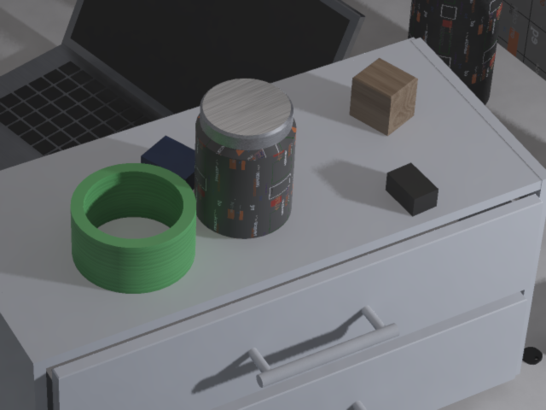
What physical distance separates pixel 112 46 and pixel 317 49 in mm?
258

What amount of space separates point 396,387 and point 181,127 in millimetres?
280

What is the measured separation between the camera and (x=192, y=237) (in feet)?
5.57

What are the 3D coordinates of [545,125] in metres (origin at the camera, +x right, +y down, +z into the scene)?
(0.270, -0.078, 2.215)

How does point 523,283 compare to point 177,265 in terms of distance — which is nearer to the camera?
point 177,265

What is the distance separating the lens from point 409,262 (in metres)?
1.76

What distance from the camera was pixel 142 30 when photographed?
2194mm

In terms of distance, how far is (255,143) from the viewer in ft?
5.48

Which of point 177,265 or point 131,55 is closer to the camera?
point 177,265

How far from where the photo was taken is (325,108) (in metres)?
1.86

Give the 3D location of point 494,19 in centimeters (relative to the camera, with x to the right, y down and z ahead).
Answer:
(21.4, -17.9, 215.7)

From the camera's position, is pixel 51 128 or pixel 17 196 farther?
pixel 51 128

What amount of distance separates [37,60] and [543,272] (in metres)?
0.56

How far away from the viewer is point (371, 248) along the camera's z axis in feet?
5.74

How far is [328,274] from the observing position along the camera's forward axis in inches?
68.17

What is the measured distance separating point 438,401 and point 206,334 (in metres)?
0.29

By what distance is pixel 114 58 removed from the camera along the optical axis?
221.9cm
